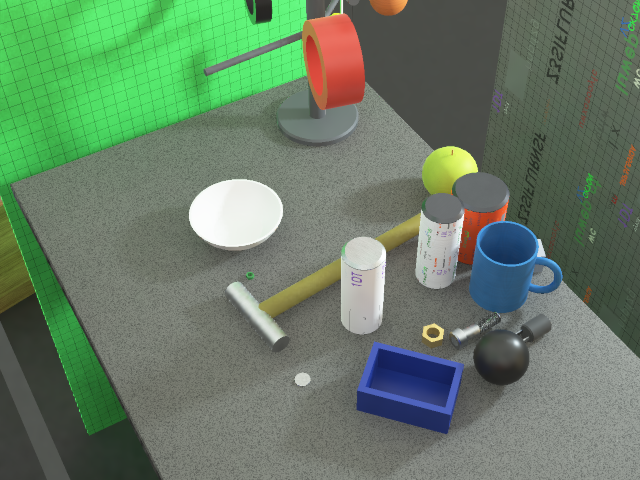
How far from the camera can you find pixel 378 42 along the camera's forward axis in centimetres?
304.7

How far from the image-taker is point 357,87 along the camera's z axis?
3.798 feet

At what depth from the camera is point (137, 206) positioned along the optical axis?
136.6 cm

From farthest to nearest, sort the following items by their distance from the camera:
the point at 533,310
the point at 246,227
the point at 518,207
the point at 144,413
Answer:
1. the point at 518,207
2. the point at 246,227
3. the point at 533,310
4. the point at 144,413

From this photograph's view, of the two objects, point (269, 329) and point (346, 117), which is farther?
point (346, 117)

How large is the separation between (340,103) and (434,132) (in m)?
1.61

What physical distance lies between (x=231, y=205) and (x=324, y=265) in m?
0.17

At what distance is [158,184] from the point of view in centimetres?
139.6

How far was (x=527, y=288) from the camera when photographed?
3.979ft

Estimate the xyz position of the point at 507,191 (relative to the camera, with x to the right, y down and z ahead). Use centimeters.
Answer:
(24.2, -6.3, 122.3)

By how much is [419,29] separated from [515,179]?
129.8 cm

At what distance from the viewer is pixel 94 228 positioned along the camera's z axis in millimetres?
1337

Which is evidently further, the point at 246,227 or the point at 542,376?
the point at 246,227

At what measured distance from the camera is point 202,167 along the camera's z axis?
1.42 metres

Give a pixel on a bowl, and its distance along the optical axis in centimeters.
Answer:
(236, 214), 134.7 centimeters

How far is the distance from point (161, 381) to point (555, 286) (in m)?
0.51

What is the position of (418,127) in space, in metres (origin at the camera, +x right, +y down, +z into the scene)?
(0.287, -0.328, 2.764)

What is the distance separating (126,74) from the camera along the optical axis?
59.33 inches
